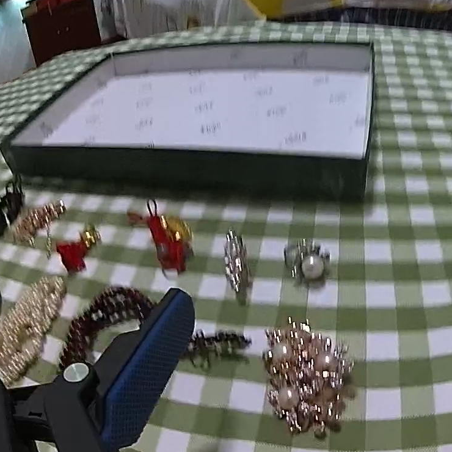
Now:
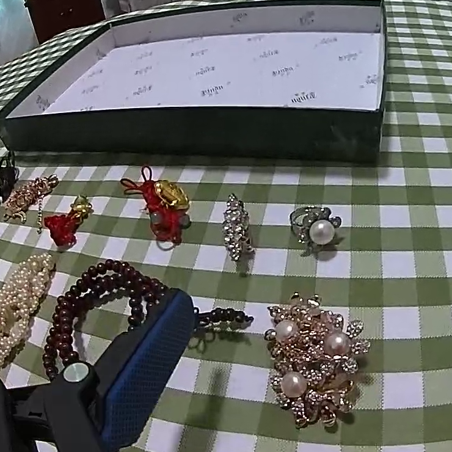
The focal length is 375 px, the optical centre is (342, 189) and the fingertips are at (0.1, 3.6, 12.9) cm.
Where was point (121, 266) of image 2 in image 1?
[131, 292]
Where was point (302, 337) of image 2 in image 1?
[295, 357]
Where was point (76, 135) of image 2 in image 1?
[80, 164]
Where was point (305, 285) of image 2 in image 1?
[297, 312]
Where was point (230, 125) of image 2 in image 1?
[228, 164]
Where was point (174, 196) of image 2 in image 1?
[178, 228]
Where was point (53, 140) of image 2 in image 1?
[58, 167]
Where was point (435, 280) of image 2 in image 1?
[413, 308]
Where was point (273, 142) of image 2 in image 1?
[268, 181]
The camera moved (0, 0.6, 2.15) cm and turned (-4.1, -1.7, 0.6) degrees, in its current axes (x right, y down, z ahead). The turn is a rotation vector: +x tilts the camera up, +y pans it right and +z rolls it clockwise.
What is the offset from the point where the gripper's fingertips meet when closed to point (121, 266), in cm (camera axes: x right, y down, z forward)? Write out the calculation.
In image 1: (131, 292)
Lens distortion: noticeable, but triangulation still works here
With the camera's turn undone = (131, 292) rotated by (4.1, 1.7, -0.6) degrees = (150, 264)
Disparity in x = 150 - 121 = 29 px
Pixels from centre = 150 - 342 = -192 px
Depth = (focal length · move right - pixels from centre · move ahead) / disparity = (375 · 0 - (-192) · 2.15) / 29 = (0 - (-412.8)) / 29 = 412.8 / 29 = 14.2 cm
Right of the camera ≈ -9.7 cm
Down from the camera ≈ 3.4 cm
From the fingertips = (right, down, depth) - fingertips = (-9.7, 3.4, 14.2) - (0.1, 3.6, 12.9) = (-9.8, -0.2, 1.3) cm
Between the fingers? no
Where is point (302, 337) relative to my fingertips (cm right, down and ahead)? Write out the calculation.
In image 1: (295, 357)
Lens distortion: too large to triangulate
Estimated depth ≈ 12.6 cm
Right of the camera ≈ -1.4 cm
Down from the camera ≈ 5.3 cm
From the fingertips = (right, down, depth) - fingertips = (-1.4, 5.3, 12.6) - (0.1, 3.6, 12.9) = (-1.5, 1.7, -0.3) cm
Between the fingers? maybe
